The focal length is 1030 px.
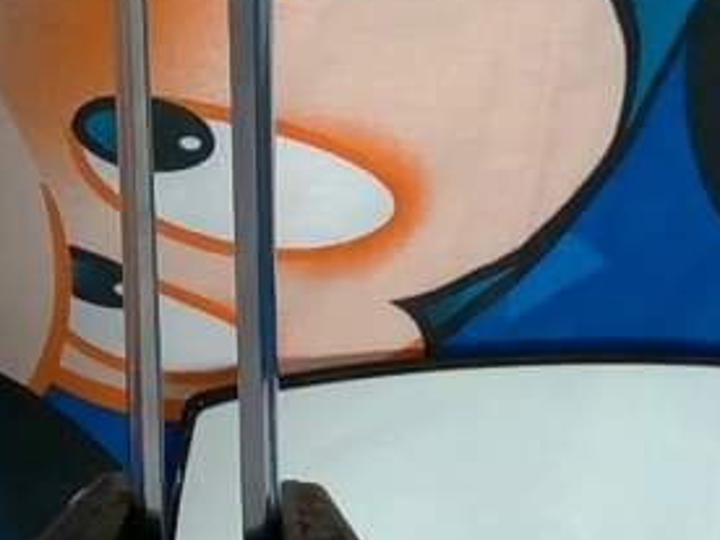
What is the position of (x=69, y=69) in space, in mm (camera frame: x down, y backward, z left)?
(-45, -233, 66)

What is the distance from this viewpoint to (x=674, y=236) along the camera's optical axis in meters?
0.313

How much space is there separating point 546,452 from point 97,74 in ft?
0.550

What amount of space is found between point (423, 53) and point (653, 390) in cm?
12.3

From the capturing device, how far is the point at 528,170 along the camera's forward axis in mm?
286

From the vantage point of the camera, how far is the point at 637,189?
0.302 meters

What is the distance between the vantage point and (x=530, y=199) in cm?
29.0

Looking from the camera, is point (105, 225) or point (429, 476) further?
point (429, 476)

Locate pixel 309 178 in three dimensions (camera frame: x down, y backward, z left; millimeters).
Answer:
(-23, -264, 13)

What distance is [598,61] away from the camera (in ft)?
0.928

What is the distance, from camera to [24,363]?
25.0 cm

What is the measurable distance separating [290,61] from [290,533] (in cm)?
15.6

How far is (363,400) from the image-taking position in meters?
0.274

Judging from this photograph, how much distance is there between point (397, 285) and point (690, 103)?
9.5cm

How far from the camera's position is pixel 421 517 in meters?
0.298

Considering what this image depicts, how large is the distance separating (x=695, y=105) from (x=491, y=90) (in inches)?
2.50

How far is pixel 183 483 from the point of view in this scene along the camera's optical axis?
258 millimetres

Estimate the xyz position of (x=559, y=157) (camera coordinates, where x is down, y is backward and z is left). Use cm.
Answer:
(-2.9, -28.9, -5.3)

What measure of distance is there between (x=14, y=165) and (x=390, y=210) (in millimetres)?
97
